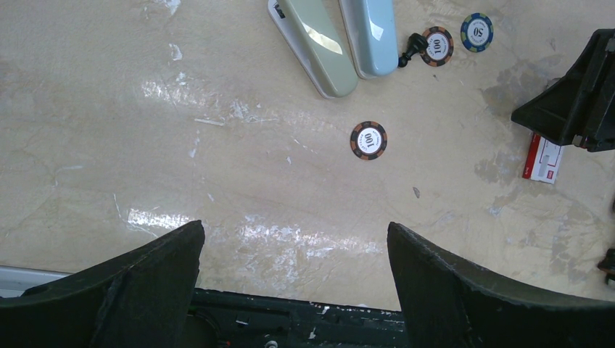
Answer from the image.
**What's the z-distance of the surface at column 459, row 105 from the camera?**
around 0.341 meters

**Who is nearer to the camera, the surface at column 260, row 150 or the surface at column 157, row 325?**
the surface at column 157, row 325

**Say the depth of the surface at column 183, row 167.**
around 0.284 meters

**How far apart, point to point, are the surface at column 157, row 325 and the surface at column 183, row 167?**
around 0.203 meters

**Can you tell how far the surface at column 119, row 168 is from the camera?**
around 0.272 meters

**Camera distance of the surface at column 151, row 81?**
around 0.267 meters

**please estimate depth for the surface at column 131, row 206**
around 0.279 meters

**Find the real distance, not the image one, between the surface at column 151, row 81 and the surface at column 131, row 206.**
around 0.112 meters

